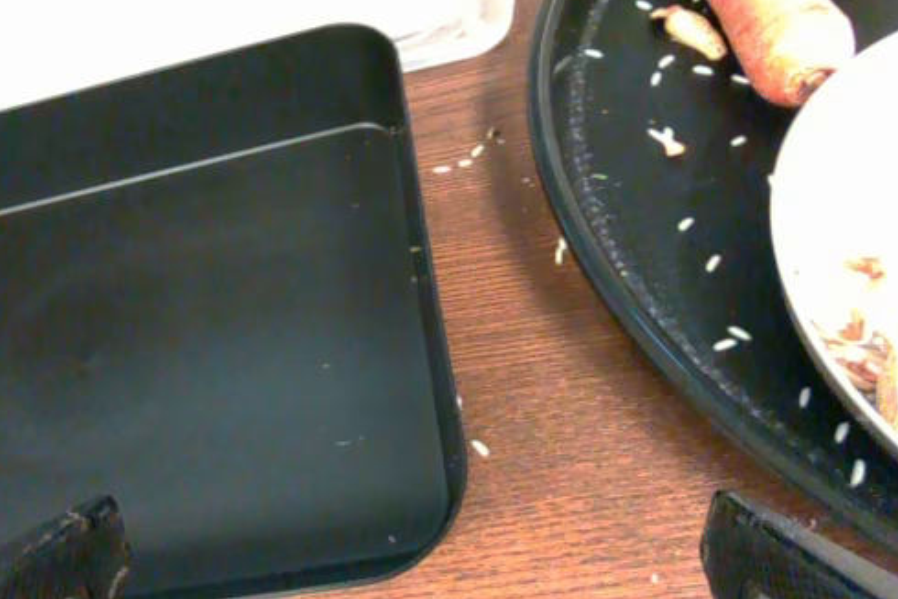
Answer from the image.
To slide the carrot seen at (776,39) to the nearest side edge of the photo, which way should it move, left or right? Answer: Right
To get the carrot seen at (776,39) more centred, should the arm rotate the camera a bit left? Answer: No
